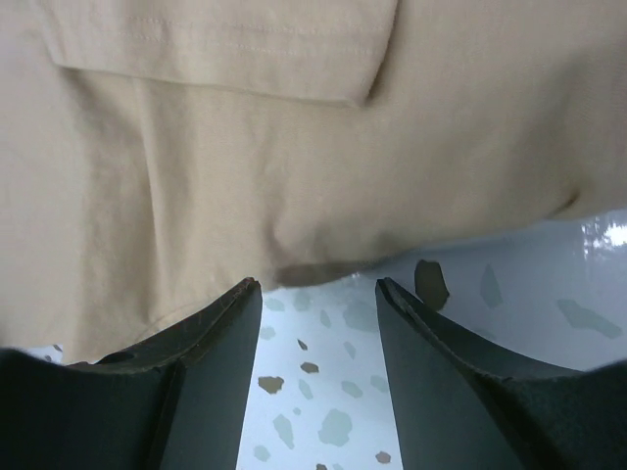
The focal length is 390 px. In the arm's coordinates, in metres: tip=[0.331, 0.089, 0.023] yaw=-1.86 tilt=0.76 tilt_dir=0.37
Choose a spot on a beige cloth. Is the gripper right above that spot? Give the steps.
Beige cloth: pixel (197, 146)
Going straight down, the gripper lands at: (335, 275)
Gap right in the image ≈ -0.070 m
Gap up in the image ≈ 0.051 m
Image right, in the arm's axes = (cos(yaw), sin(yaw)) = (cos(-1.86), sin(-1.86)) = (-0.285, -0.958)
Image up, in the arm's axes = (-sin(yaw), cos(yaw)) = (0.958, -0.285)
Move = gap right * image right + gap up * image up = -0.070 * (-0.285, -0.958) + 0.051 * (0.958, -0.285) = (0.069, 0.053) m
Target = tip + move = (0.331, 0.089) + (0.069, 0.053) = (0.400, 0.142) m
Length of the move = sqrt(0.069^2 + 0.053^2) = 0.087 m
Lined up (within 0.02 m)? 0.087 >= 0.02, so no
